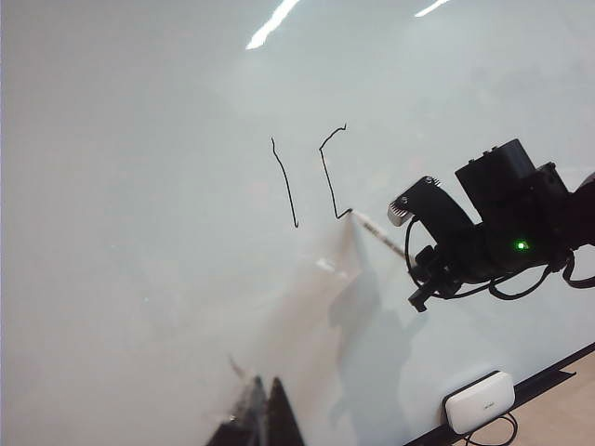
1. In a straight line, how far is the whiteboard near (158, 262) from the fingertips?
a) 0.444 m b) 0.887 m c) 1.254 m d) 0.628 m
a
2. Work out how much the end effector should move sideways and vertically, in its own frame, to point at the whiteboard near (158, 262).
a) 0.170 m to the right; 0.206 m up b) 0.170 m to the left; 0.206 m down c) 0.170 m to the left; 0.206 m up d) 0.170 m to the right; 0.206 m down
b
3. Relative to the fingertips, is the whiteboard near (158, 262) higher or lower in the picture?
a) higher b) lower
a
